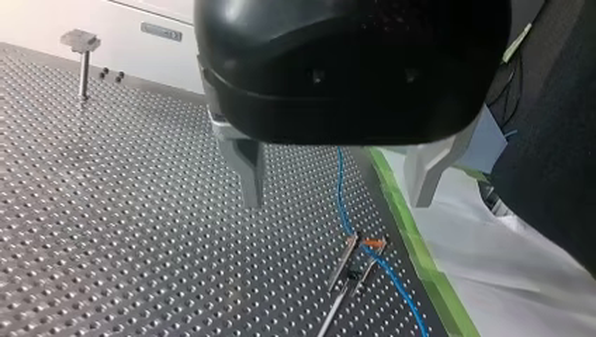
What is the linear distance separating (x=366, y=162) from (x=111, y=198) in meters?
0.52

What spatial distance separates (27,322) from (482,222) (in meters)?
0.80

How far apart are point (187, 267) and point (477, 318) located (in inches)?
15.12

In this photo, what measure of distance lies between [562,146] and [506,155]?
0.17 metres

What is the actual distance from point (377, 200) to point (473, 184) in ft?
1.25

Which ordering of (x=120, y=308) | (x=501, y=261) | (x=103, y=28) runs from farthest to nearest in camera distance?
(x=103, y=28) → (x=501, y=261) → (x=120, y=308)

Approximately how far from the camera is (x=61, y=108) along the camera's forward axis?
0.68 m

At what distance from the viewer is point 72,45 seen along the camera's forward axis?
636 mm

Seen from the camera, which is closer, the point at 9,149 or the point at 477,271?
the point at 9,149

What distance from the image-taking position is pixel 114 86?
2.654 feet

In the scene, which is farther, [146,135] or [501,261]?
[501,261]

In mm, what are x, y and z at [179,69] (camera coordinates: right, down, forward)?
(-381, -347, 1321)

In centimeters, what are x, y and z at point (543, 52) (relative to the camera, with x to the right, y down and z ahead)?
(68.4, -36.8, 121.9)

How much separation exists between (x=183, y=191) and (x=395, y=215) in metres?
0.36

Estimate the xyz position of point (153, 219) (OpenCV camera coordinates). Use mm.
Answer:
(-184, 47, 529)

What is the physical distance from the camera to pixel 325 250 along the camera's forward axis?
0.59 metres

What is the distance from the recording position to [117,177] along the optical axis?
0.58m

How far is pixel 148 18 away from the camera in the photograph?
1237 millimetres

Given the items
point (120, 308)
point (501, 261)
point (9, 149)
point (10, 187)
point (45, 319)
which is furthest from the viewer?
point (501, 261)

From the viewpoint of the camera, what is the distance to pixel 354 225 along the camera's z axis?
67.0cm

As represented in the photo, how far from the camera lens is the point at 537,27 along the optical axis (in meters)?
1.25

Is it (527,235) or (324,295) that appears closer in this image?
(324,295)

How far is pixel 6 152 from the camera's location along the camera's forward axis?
0.55 meters
